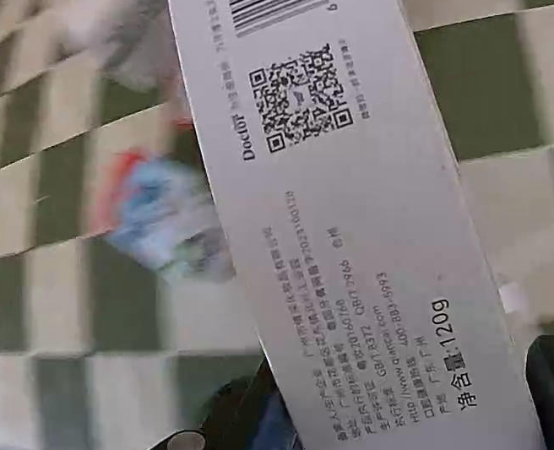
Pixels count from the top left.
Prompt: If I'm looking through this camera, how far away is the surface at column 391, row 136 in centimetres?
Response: 9.5 centimetres

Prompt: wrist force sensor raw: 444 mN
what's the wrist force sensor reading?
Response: 444 mN

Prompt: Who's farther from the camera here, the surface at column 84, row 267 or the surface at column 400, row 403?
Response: the surface at column 84, row 267

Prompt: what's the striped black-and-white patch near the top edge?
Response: a printed barcode

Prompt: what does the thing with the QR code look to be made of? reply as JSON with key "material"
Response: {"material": "cardboard"}

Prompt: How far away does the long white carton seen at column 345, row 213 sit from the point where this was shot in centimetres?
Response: 9.8 centimetres

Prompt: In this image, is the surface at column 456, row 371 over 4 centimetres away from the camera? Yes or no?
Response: yes

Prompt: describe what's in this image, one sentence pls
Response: A white box with Chinese text and a QR code is held close to the camera above a green and cream checkered surface, with a blurry blue, white and red item off to the left.

